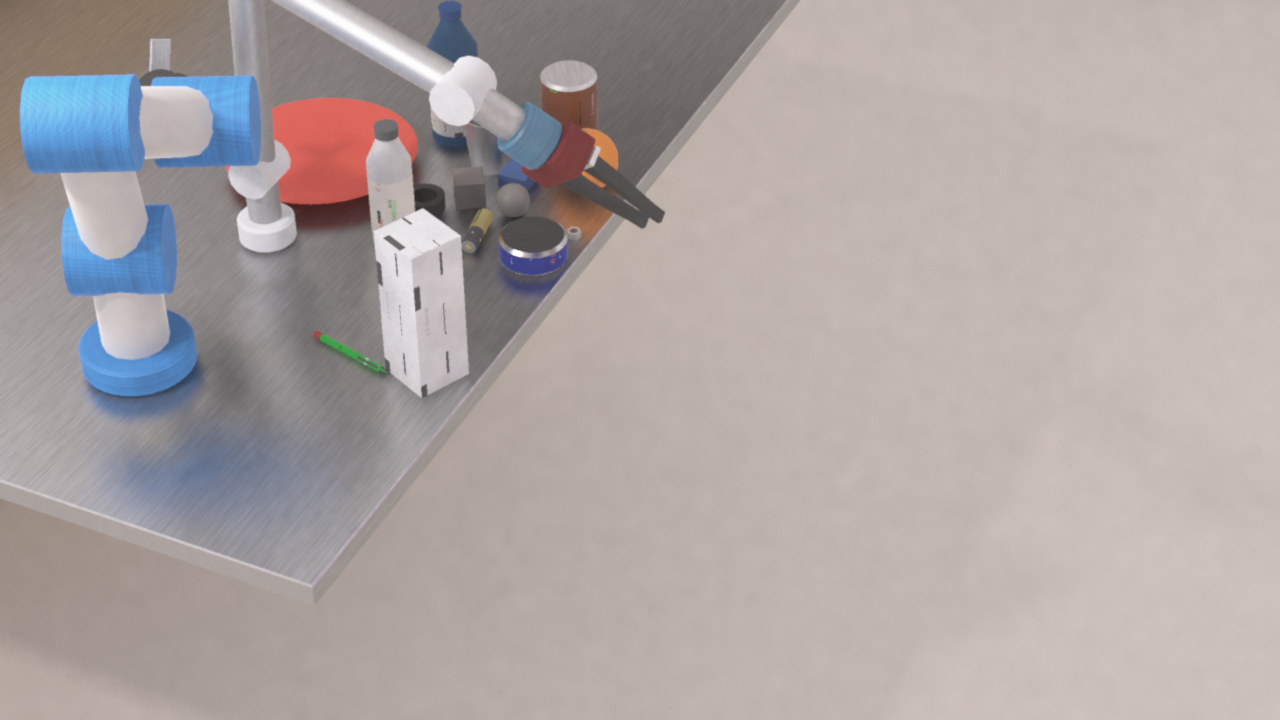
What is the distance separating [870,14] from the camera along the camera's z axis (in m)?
4.802

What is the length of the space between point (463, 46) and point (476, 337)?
0.447 meters

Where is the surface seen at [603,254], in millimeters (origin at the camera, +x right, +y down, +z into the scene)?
(-67, -194, 4116)

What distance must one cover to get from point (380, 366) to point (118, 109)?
0.464 meters

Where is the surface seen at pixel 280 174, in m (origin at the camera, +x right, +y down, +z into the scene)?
(-0.439, -0.226, 2.738)

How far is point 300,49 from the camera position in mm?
3160

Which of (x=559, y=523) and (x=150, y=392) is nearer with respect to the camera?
(x=150, y=392)

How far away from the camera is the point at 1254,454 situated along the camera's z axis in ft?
12.082

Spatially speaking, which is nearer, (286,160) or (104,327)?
(104,327)

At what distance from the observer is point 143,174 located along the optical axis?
9.559ft

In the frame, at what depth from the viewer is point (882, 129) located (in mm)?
4448

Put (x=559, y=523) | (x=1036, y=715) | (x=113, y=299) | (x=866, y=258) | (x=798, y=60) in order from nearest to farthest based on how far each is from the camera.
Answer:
(x=113, y=299) < (x=1036, y=715) < (x=559, y=523) < (x=866, y=258) < (x=798, y=60)

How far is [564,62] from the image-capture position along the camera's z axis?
115.07 inches

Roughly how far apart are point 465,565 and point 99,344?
1.019m

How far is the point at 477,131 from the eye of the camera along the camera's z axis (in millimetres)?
2864

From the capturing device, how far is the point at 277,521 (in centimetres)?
239.7

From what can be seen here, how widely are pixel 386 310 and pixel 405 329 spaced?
0.036 m

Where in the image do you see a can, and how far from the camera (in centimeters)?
[570,93], 287.7 centimeters
